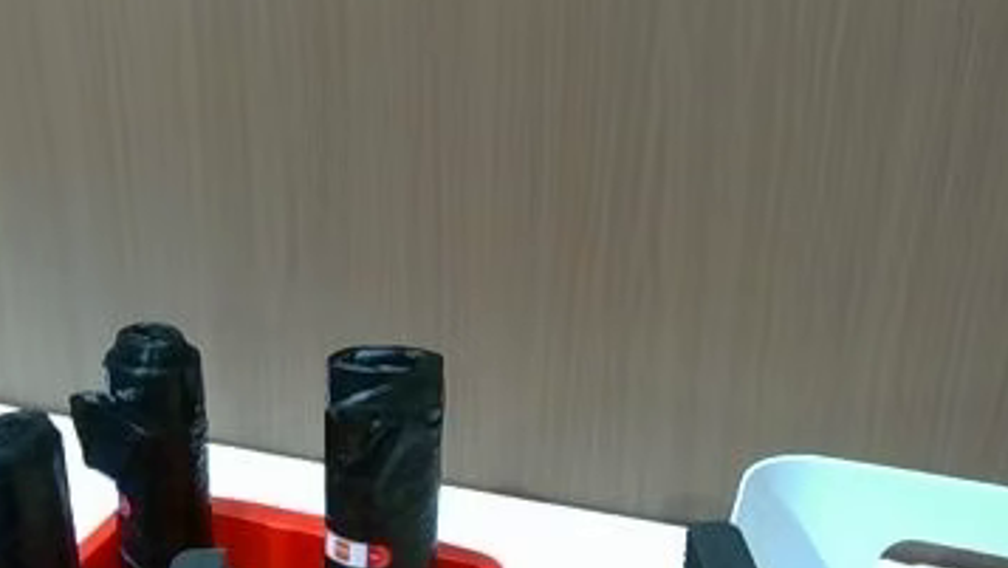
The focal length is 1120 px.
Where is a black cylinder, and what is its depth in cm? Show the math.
Position in the image: (385, 411)
Edges: (327, 548), (434, 550)
Apparent span = sqrt((434 - 327)^2 + (550 - 548)^2) = 107 px
Real span: about 4.2 cm
Depth = focal length * real span / apparent span = 1120 * 4.2 / 107 = 44.0 cm
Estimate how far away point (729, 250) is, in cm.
56.2
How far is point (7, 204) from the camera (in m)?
0.693
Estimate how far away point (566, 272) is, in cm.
59.4
